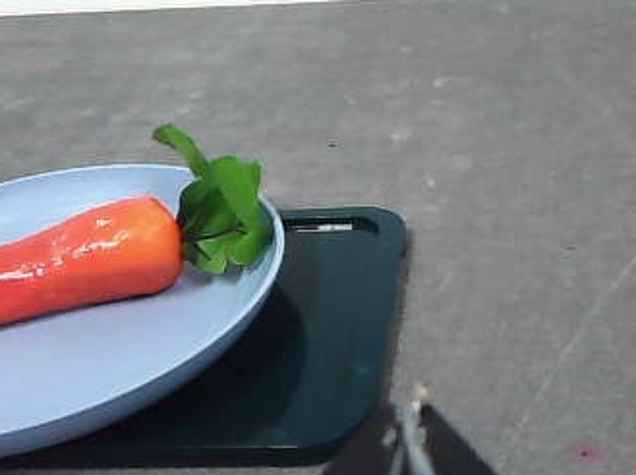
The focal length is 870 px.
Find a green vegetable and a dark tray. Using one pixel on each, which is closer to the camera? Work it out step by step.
Green vegetable: at (221, 221), depth: about 36.7 cm
Dark tray: at (294, 387), depth: about 32.2 cm
Compare the depths: 32.2 < 36.7
Closer: dark tray
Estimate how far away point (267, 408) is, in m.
0.314
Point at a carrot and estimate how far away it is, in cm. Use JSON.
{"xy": [122, 250], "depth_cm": 34.8}
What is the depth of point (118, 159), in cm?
51.2
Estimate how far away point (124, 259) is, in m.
0.349
